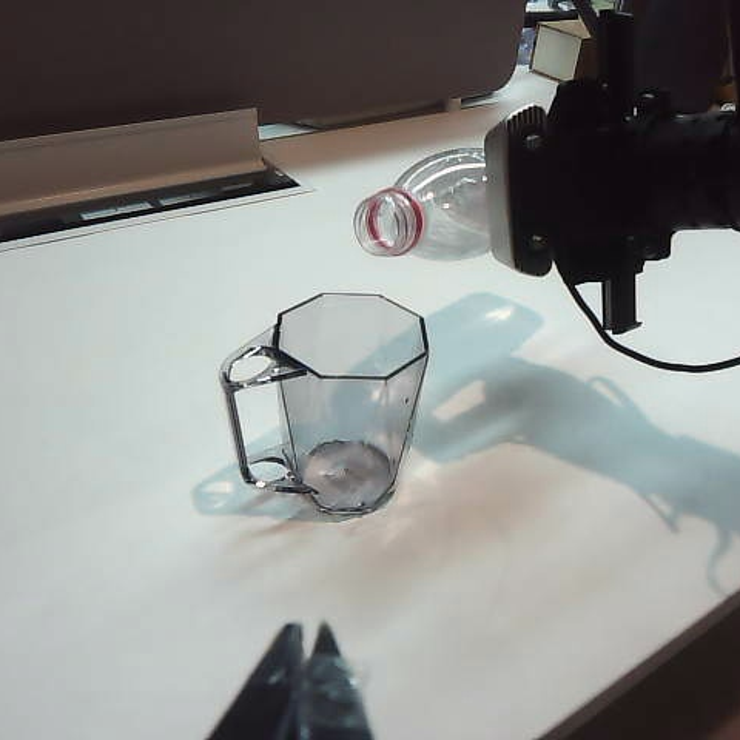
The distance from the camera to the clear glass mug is 386 mm.
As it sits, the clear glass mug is 102 mm tall.
